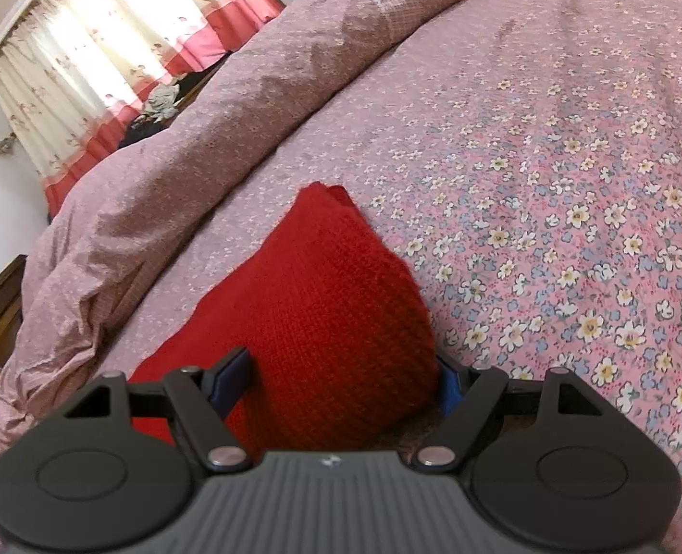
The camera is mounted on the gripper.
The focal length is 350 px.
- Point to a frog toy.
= no frog toy visible
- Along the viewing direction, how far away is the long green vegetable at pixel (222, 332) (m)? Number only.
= can't see any long green vegetable
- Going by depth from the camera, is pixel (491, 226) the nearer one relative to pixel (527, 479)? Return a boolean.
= false
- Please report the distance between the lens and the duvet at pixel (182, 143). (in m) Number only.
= 0.49
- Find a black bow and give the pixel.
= not visible
